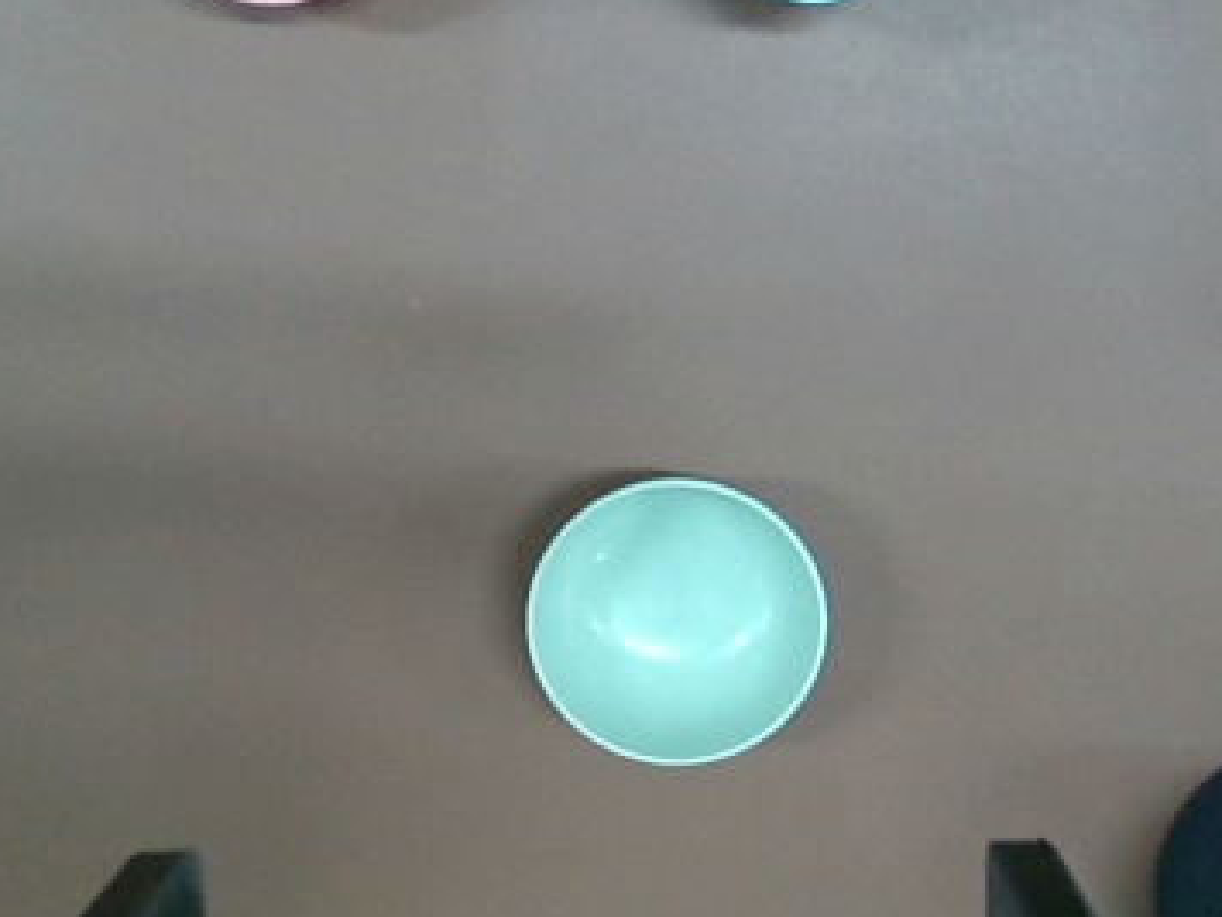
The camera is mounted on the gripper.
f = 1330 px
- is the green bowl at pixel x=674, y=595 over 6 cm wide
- Yes
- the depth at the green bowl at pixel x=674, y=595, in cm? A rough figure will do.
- 65 cm
